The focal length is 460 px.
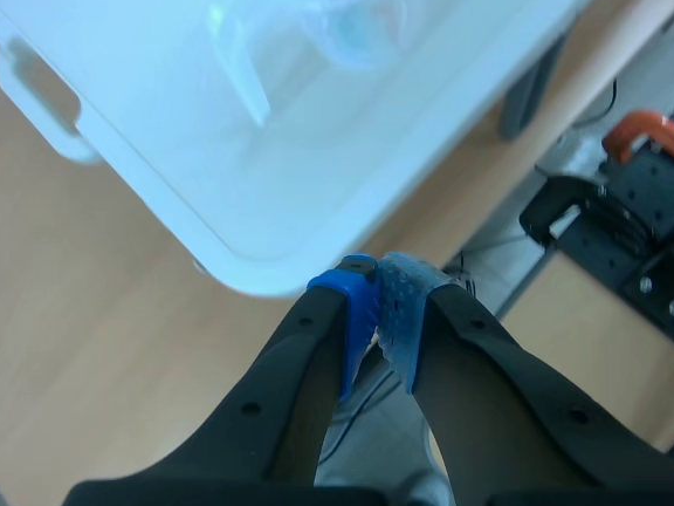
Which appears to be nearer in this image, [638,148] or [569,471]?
[569,471]

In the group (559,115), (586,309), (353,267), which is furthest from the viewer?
(559,115)

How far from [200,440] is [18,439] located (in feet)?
2.215

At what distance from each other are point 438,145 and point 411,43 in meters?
0.065

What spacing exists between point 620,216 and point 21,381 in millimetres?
712

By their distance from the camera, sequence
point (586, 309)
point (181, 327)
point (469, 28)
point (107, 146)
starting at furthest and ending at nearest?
point (181, 327)
point (586, 309)
point (107, 146)
point (469, 28)

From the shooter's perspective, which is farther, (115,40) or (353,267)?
(115,40)

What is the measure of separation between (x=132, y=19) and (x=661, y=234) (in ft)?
1.567

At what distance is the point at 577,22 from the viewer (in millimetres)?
482

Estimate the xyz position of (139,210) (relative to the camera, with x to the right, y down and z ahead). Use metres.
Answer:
(-0.250, -0.054, 0.582)

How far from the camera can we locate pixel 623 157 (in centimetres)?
48.5

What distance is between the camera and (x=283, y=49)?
0.304 m

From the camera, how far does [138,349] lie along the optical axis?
1.821 ft

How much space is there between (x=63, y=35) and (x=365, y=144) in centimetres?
25.1

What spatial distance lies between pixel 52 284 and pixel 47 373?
0.374 feet

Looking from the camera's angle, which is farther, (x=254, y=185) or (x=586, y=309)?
(x=586, y=309)

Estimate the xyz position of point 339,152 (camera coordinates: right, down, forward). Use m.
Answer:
(0.002, -0.062, 0.287)

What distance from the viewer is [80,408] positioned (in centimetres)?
56.1

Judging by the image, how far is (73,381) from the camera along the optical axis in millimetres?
569

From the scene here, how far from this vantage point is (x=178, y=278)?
555mm

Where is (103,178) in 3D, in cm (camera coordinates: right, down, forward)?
(-30.6, -9.7, 60.0)

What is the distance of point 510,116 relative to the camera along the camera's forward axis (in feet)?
1.381

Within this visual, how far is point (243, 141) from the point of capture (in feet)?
0.988
